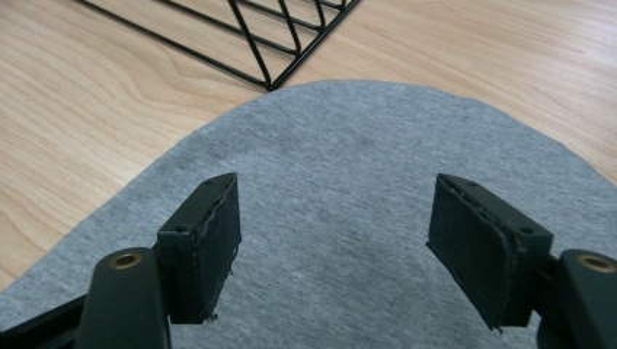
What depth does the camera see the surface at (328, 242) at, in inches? 5.3 inches
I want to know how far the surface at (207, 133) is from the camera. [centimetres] 15.0 centimetres
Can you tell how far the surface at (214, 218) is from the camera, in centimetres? 7.4 centimetres
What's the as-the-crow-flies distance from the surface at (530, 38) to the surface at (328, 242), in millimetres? 215 millimetres
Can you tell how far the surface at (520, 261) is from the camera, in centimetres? 6.4 centimetres
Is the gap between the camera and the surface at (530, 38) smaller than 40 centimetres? Yes
